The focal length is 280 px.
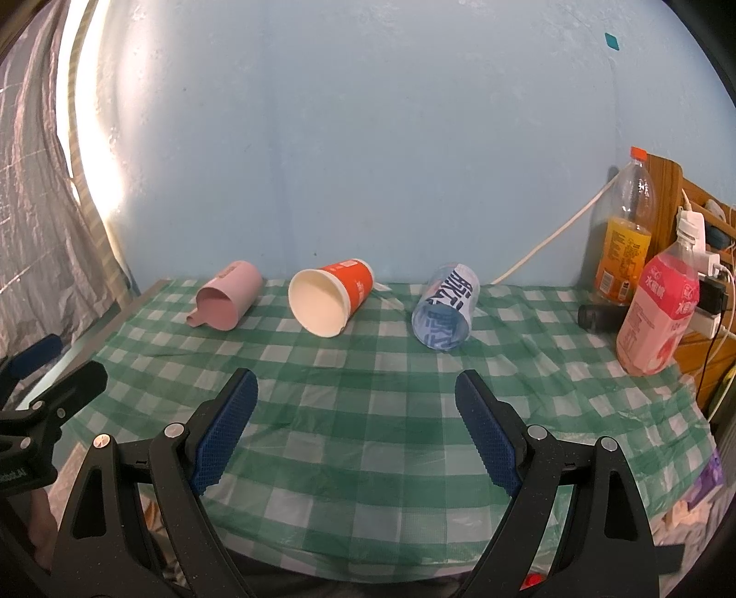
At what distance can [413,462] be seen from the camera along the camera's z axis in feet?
0.680

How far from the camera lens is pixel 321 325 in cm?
36.4

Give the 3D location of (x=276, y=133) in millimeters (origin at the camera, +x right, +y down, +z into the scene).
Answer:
(-126, -255, 372)

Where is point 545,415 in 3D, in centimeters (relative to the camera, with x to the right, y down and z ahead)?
(18.5, 11.5, 22.0)

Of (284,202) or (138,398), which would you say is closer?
(138,398)

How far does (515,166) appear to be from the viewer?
0.337 meters

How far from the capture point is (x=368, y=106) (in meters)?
0.334

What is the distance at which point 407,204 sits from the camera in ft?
1.323

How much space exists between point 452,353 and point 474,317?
8.4 centimetres

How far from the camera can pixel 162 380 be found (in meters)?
0.294

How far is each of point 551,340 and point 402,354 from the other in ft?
0.668

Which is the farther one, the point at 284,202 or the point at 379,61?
the point at 284,202

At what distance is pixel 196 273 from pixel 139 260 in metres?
0.208

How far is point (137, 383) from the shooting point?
0.928ft

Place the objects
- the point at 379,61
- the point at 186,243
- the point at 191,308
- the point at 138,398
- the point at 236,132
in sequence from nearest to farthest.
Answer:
the point at 138,398 < the point at 379,61 < the point at 236,132 < the point at 191,308 < the point at 186,243

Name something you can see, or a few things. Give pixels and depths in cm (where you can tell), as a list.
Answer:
- clear cup (446,308)
- paper cup (329,299): 35.3 cm
- dark cylinder (598,318): 29.5 cm

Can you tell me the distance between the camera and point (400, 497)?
0.592ft

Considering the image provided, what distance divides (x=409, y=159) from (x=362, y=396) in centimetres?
31.8
